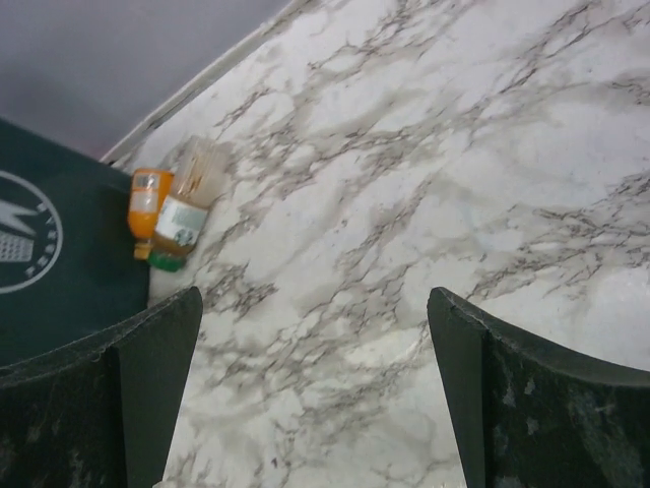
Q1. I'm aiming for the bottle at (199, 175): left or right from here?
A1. left

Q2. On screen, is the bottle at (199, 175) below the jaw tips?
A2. no

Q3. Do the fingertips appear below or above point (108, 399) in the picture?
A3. above

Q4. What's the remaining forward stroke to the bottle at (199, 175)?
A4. 29.3 centimeters

